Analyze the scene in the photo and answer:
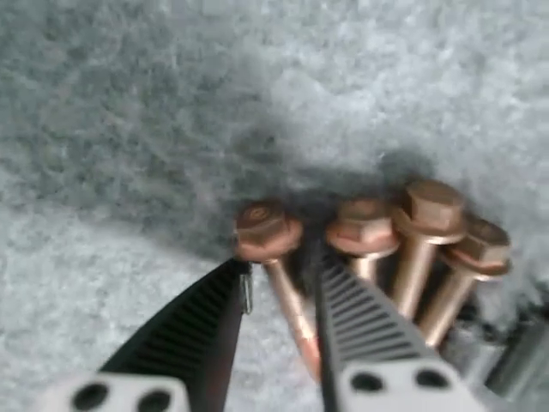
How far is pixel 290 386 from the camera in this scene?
0.146m

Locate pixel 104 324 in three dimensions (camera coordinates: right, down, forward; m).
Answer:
(-0.059, 0.041, 0.135)

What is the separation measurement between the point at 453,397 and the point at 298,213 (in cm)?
5.9

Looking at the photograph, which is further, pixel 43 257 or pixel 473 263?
pixel 43 257

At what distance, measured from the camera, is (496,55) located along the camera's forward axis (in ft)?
0.294

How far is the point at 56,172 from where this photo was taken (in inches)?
4.25

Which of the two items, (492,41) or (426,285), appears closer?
(492,41)

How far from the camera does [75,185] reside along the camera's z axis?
0.360ft

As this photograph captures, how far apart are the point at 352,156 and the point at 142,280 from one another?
76 mm

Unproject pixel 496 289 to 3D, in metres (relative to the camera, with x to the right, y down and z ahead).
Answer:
(0.068, 0.026, 0.121)

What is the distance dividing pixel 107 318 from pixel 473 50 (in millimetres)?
134

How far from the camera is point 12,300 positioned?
131 mm

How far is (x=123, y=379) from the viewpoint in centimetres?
7.6

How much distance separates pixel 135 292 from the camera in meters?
0.127

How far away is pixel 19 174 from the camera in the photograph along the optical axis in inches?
4.28

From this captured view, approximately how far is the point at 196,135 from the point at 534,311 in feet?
0.383

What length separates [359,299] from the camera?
0.095 meters

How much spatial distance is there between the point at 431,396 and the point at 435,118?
64mm

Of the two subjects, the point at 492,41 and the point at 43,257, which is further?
the point at 43,257

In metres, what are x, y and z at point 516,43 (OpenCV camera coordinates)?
(0.055, -0.037, 0.088)
